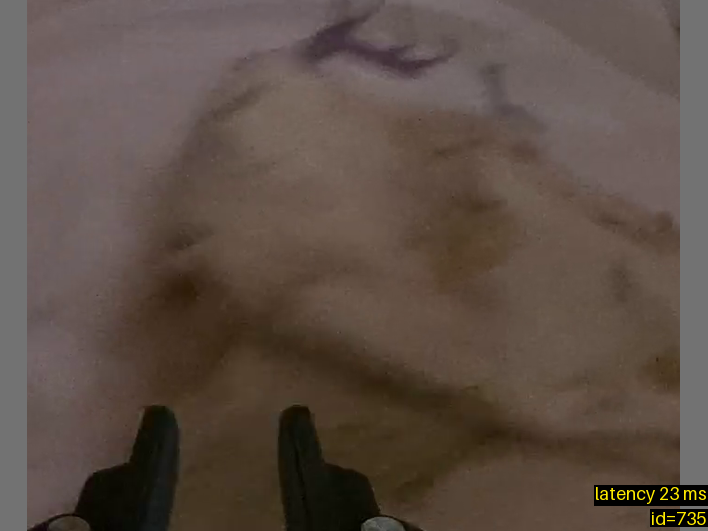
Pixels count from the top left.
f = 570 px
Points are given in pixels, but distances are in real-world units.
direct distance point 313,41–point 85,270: 19 centimeters
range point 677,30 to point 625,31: 8 centimeters
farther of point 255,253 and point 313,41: point 313,41
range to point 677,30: 48 centimeters
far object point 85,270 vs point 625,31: point 625,31
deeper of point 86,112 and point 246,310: point 86,112
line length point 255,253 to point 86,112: 9 centimeters
